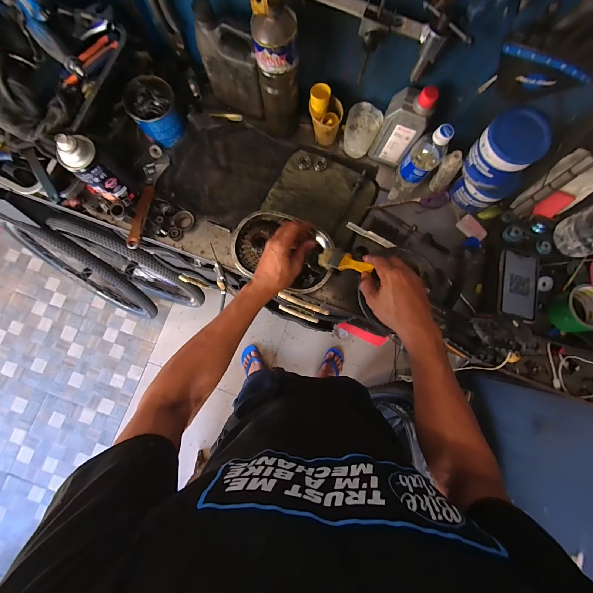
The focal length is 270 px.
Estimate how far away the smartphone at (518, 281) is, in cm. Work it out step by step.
Opposite edges: (520, 254), (516, 317)
True size parallel to the image plane ≈ 12.9 cm
Apparent size = √((520 − 516)² + (317 − 254)²) = 63 px
Distance from the camera = focal length × true size ÷ apparent size = 270 × 12.9 ÷ 63 = 55.3 cm
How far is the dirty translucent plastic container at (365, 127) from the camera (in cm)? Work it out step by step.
Opposite edges: (372, 104), (347, 155)
True size parallel to the image plane ≈ 12.6 cm
Apparent size = √((372 − 347)² + (155 − 104)²) = 57 px
Distance from the camera = focal length × true size ÷ apparent size = 270 × 12.6 ÷ 57 = 59.7 cm
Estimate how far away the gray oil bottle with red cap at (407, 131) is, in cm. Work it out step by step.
Opposite edges: (425, 86), (390, 166)
True size parallel to the image plane ≈ 18.0 cm
Apparent size = √((425 − 390)² + (166 − 86)²) = 87 px
Distance from the camera = focal length × true size ÷ apparent size = 270 × 18.0 ÷ 87 = 55.9 cm
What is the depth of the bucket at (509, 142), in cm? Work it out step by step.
Opposite edges: (481, 172), (543, 115)
True size parallel to the image plane ≈ 15.8 cm
Apparent size = √((543 − 481)² + (172 − 115)²) = 84 px
Distance from the camera = focal length × true size ÷ apparent size = 270 × 15.8 ÷ 84 = 50.8 cm
